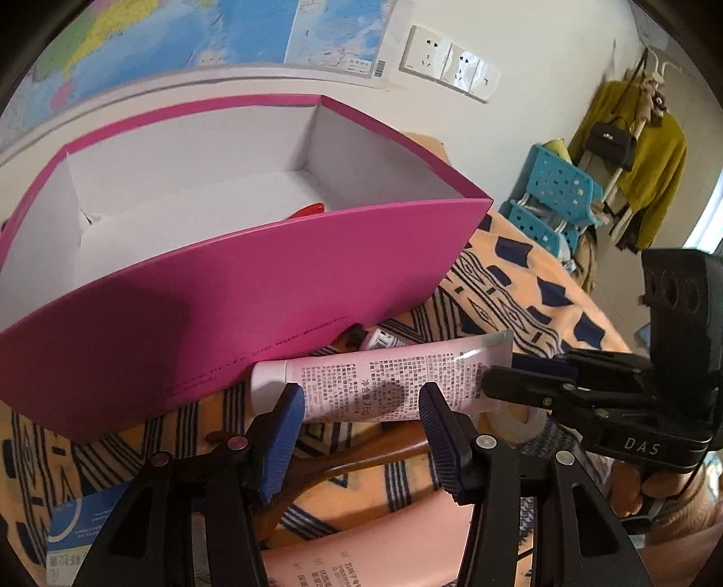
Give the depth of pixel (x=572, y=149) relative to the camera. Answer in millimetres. About 710 millimetres.
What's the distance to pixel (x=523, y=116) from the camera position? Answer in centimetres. It's roughly 47.7 centimetres from the lens.
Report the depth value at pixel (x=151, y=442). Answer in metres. Pixel (x=151, y=442) sits about 0.111 metres away.
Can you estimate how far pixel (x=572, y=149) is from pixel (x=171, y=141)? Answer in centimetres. Estimated: 124.2 centimetres.
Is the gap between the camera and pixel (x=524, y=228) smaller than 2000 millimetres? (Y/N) Y
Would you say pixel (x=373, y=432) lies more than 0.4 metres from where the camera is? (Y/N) N
